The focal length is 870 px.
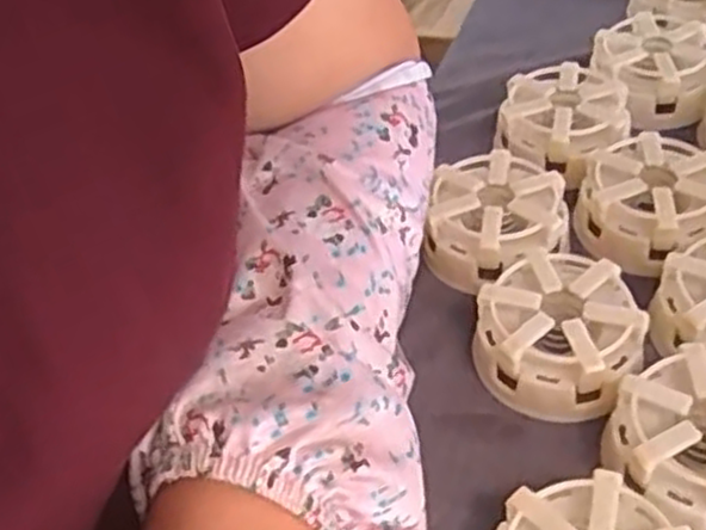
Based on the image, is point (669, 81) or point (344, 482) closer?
point (344, 482)

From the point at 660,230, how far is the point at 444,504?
151 millimetres

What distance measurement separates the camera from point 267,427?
0.863ft

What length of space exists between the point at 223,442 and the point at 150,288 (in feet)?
0.18

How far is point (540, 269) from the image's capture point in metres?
0.35

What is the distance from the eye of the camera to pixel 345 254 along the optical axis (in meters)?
0.32

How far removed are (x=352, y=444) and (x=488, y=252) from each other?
0.13 metres

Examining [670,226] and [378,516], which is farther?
[670,226]

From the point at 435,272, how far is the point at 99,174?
196 mm

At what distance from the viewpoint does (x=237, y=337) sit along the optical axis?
284 millimetres

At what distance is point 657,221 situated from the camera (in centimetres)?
37.1

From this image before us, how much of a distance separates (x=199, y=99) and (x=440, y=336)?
0.17m

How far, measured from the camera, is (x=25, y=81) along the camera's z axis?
0.726 feet

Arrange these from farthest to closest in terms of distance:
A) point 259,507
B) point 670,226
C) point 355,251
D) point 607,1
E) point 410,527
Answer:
point 607,1 > point 670,226 > point 355,251 > point 410,527 > point 259,507

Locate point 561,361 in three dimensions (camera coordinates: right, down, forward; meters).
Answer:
(0.078, 0.036, 0.325)

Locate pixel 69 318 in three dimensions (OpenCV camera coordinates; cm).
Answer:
(-7.5, 1.4, 23.0)

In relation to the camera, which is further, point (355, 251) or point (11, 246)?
point (355, 251)

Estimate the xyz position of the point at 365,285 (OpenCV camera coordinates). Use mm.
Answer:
(5, 8, 321)

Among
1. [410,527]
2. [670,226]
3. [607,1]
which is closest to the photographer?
[410,527]

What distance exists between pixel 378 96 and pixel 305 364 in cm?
13.1

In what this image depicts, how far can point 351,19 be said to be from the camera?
1.125 feet

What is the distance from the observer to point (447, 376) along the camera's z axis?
13.87 inches

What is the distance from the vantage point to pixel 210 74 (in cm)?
24.2
